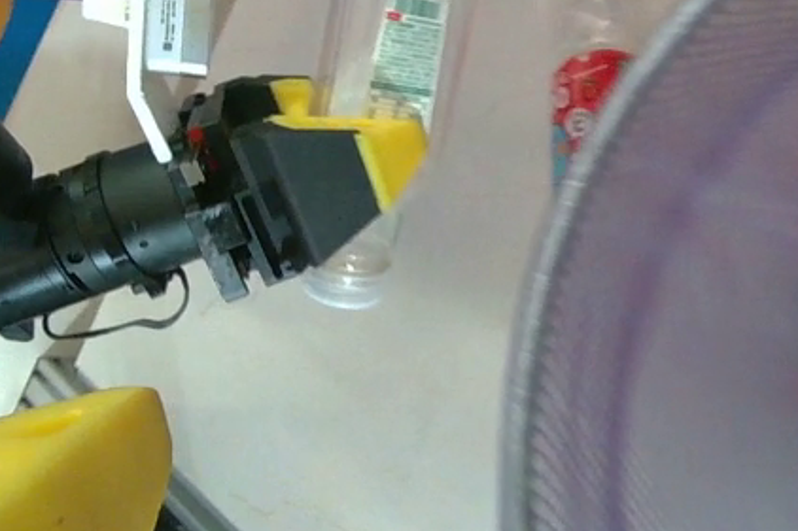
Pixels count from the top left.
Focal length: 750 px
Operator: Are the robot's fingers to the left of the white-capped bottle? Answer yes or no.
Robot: Yes
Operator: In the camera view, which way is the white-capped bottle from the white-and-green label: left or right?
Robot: Right
